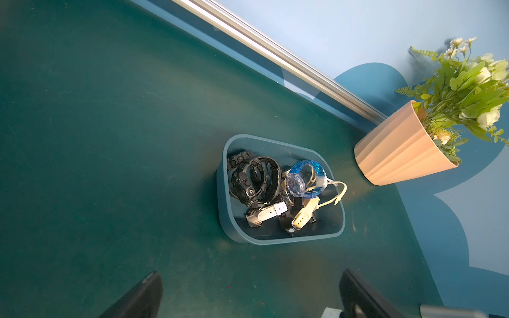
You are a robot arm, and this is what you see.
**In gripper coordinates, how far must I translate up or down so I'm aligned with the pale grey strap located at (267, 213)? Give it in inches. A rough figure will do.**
down 4 inches

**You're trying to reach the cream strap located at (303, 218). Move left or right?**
right

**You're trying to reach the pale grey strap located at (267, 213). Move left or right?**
right

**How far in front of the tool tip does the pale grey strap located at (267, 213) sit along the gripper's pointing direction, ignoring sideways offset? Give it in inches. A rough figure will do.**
approximately 6 inches

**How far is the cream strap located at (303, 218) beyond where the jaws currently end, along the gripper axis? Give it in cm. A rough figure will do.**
approximately 17 centimetres

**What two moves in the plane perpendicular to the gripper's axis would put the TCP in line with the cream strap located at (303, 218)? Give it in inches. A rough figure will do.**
right 3 inches, down 5 inches

